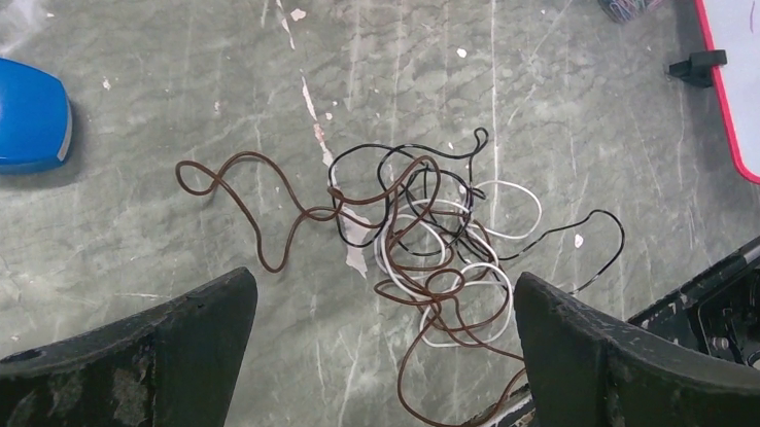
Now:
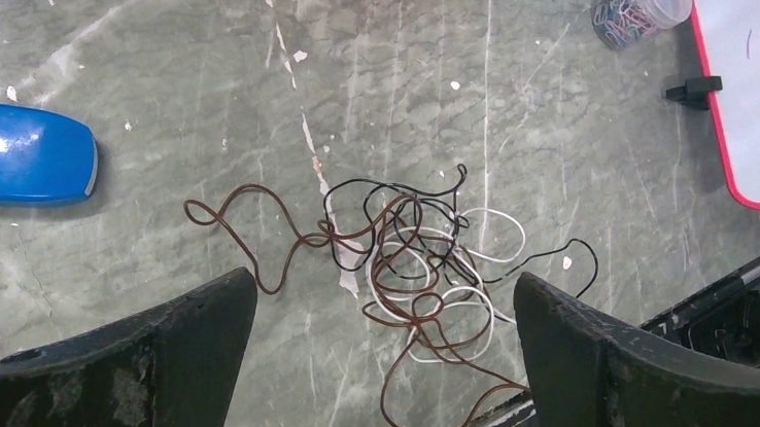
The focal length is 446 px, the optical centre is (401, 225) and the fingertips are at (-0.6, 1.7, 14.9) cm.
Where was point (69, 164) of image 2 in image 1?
[38, 123]
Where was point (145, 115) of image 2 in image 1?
[126, 73]
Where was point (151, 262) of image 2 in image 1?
[137, 239]
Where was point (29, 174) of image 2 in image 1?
out of view
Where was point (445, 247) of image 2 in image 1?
[456, 223]
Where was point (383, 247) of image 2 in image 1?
[396, 220]
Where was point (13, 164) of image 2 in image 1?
out of view
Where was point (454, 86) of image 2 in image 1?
[461, 54]
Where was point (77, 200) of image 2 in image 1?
[49, 166]
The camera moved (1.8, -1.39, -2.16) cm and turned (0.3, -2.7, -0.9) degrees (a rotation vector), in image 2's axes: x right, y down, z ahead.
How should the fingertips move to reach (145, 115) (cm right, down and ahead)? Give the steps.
Match in image 1: (126, 73)
Lens distortion: small
Without the rotation = (126, 73) rotated by (-0.3, 2.7, 0.9) degrees = (157, 76)
Disparity in y = 76 − 115 = -39 px
Pixels from centre = 76 − 225 = -149 px
Depth = (focal length × move down − pixels from centre × move ahead) ÷ disparity = (446 × (-1.39) − (-149) × (-2.16)) ÷ (-39) = (-619.94 − 321.84) ÷ (-39) = -941.78 ÷ (-39) = 24.1 cm
Right of the camera = (x − centre x) × depth ÷ focal length = (145 − 401) × 24.1 ÷ 446 = -13.8 cm
Down from the camera = (y − centre y) × depth ÷ focal length = (115 − 225) × 24.1 ÷ 446 = -5.9 cm
From the fingertips = (right, down, depth) − fingertips = (-13.8, -5.9, 24.1) − (-0.6, 1.7, 14.9) = (-13.2, -7.6, 9.2) cm
Would closing now pinch that exact spot? no
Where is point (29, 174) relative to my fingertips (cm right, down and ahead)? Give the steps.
Match in image 1: out of view, so can't triangulate
Depth ≈ 19.1 cm
Right of the camera ≈ -16.2 cm
Down from the camera ≈ -2.2 cm
From the fingertips = (right, down, depth) − fingertips = (-16.2, -2.2, 19.1) − (-0.6, 1.7, 14.9) = (-15.6, -3.9, 4.2) cm
Would closing now pinch that exact spot? no
